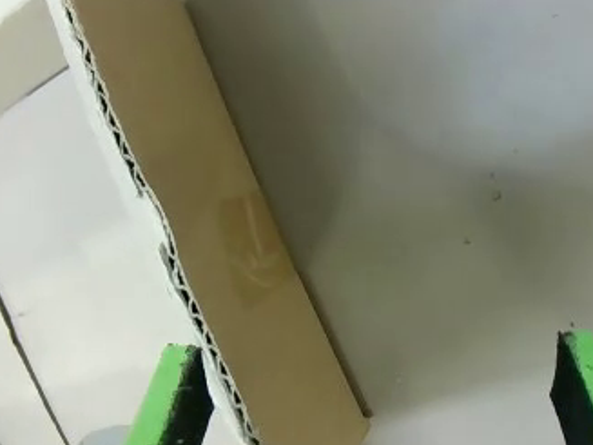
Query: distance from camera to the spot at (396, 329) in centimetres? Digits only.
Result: 32.7
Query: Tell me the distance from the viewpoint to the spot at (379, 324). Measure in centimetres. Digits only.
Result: 33.0
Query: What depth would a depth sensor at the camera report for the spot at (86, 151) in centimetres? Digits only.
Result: 37.5
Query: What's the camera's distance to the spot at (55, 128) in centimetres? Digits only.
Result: 38.0
